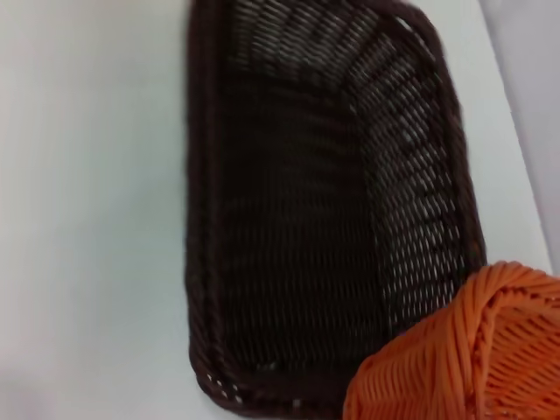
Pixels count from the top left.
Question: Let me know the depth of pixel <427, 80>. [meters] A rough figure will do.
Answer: It's about 0.42 metres away.

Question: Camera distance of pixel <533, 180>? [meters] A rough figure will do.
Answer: 0.56 metres.

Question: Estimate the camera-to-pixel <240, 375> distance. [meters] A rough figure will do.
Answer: Close to 0.28 metres.

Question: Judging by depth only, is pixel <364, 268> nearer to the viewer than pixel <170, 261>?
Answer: No

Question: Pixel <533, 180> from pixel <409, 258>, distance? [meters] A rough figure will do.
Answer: Roughly 0.23 metres.

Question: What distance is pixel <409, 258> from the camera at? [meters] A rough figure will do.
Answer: Around 0.42 metres.

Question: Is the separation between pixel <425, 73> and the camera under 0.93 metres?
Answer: Yes

